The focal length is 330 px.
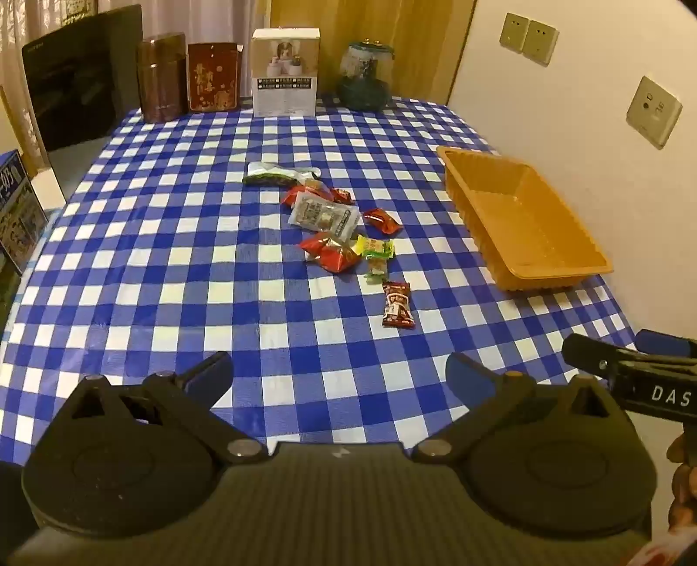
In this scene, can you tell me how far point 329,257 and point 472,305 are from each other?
17.4 centimetres

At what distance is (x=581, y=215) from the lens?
0.455 m

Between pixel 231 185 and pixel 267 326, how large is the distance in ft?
0.820

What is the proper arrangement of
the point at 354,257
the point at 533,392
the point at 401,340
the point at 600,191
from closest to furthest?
1. the point at 533,392
2. the point at 401,340
3. the point at 354,257
4. the point at 600,191

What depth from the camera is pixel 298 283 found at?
351mm

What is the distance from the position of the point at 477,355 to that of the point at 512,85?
609 mm

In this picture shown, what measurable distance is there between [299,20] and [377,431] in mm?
784

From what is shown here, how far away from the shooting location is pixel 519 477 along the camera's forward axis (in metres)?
0.046

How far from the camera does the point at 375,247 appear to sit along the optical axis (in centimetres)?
38.1

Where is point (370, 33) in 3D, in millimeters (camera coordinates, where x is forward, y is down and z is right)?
(622, -579, 76)

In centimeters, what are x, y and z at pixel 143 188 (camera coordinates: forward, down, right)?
(42.5, -13.3, -30.2)

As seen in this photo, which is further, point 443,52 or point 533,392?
point 443,52

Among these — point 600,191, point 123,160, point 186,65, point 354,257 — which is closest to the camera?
point 354,257

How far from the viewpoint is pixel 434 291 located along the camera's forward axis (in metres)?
0.362

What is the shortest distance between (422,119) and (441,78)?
19.4 cm

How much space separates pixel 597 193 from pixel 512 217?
17.1cm

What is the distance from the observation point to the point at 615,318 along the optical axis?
1.195 feet

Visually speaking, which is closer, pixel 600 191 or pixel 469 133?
pixel 600 191

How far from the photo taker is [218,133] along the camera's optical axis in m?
0.556

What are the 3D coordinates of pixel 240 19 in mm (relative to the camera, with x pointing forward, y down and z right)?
(1098, -1171, -450)

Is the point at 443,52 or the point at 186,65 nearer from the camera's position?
the point at 186,65

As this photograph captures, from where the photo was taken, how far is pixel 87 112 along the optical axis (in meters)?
0.634

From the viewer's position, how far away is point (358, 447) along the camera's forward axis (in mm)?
61
